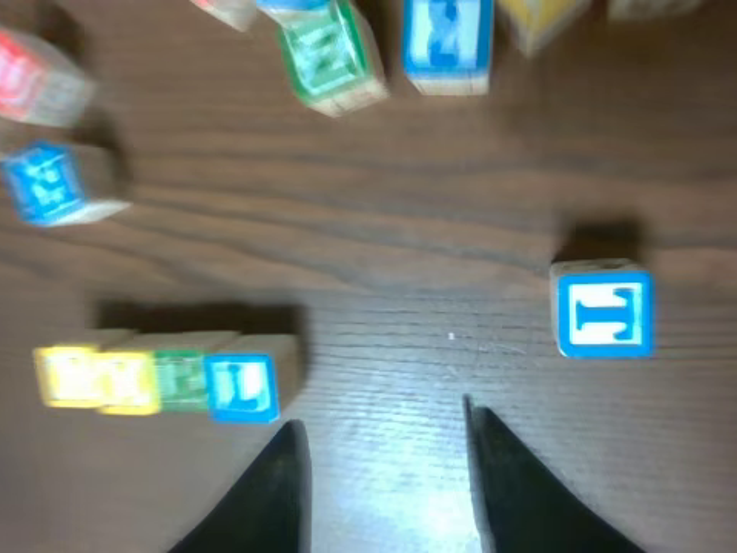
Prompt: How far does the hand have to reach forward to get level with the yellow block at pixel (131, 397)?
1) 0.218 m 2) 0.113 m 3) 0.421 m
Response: 2) 0.113 m

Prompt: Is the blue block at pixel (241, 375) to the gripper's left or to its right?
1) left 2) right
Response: 1) left

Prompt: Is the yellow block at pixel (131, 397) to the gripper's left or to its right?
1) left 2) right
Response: 1) left

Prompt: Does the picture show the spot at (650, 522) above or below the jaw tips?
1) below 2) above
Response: 1) below

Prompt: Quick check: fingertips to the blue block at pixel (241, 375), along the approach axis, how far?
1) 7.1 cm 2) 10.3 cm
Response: 2) 10.3 cm

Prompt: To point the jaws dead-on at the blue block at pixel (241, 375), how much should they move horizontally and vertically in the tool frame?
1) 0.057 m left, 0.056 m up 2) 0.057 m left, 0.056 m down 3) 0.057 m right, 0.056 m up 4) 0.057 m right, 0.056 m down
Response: 2) 0.057 m left, 0.056 m down

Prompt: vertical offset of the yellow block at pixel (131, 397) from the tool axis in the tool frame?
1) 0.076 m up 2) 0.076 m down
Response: 2) 0.076 m down

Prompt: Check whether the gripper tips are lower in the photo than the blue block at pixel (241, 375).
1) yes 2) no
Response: 1) yes

